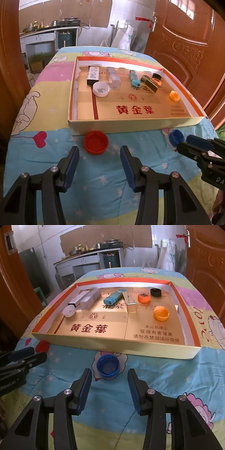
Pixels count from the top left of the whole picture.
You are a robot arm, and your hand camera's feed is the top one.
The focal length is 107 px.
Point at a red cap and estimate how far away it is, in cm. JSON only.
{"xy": [96, 142], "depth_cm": 13.4}
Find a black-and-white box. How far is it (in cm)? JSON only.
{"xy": [93, 75], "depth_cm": 21.7}
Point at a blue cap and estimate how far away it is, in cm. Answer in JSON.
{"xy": [177, 137], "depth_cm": 15.2}
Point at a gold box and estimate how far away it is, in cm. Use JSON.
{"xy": [150, 84], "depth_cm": 22.1}
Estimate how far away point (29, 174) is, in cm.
9.6
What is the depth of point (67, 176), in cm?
7.2
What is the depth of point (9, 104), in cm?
13.2
